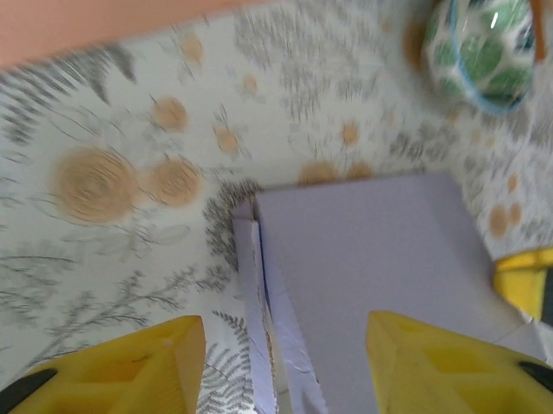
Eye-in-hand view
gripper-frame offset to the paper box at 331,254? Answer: Shift 2.8 cm to the right, 4.0 cm down and 9.7 cm forward.
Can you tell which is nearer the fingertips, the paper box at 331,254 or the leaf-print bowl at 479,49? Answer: The nearer one: the paper box.
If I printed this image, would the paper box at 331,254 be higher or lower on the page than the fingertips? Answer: In the image, the paper box at 331,254 appears higher than the fingertips.
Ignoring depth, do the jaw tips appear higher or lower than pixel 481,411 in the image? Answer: The jaw tips are higher in the image.
